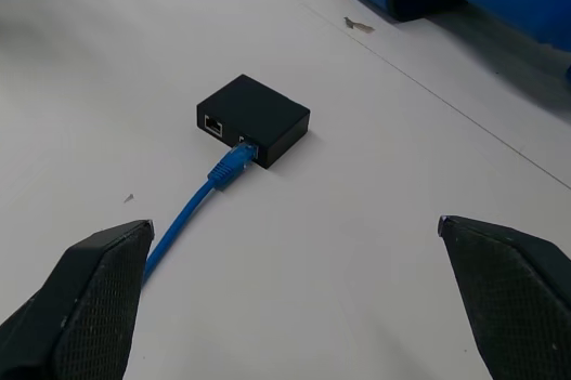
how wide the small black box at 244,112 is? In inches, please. about 2.3 in
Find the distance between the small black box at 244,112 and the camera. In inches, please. about 10.0 in
